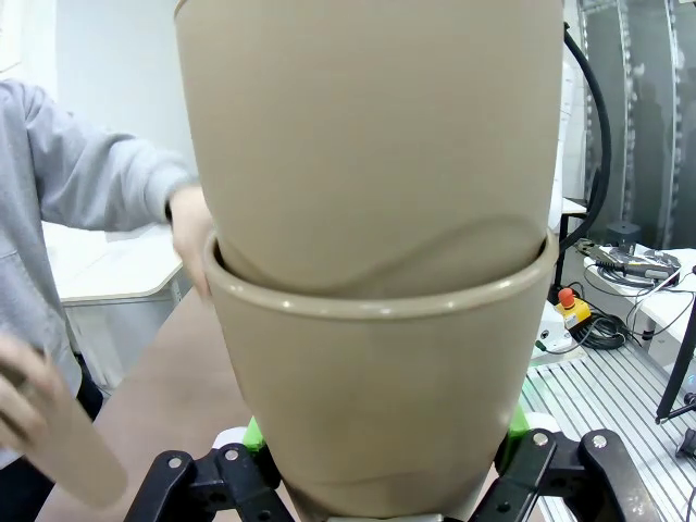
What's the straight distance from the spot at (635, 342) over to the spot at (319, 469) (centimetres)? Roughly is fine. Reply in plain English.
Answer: The distance from the spot at (635, 342) to the spot at (319, 469) is 104 centimetres.
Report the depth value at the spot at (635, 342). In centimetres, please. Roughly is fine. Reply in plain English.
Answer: From the lens, the spot at (635, 342) is about 81 centimetres away.
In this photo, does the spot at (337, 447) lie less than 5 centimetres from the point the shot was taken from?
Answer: no
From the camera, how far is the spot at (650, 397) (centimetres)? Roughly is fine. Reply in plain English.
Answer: The picture puts the spot at (650, 397) at a depth of 61 centimetres.
